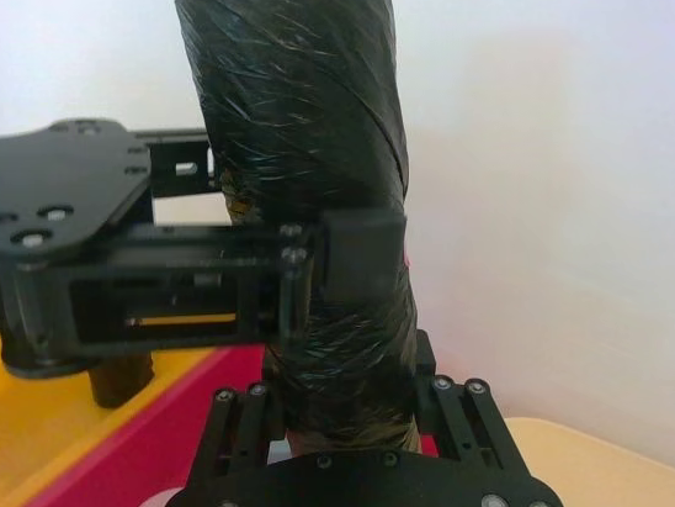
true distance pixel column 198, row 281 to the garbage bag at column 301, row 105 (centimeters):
4
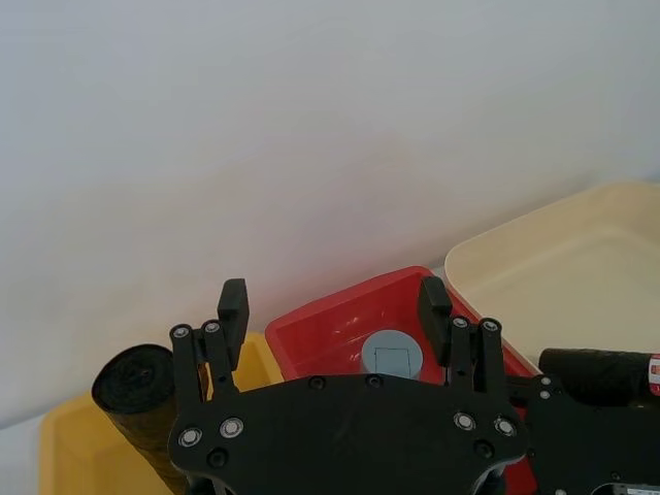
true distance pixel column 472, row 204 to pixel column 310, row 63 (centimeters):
27
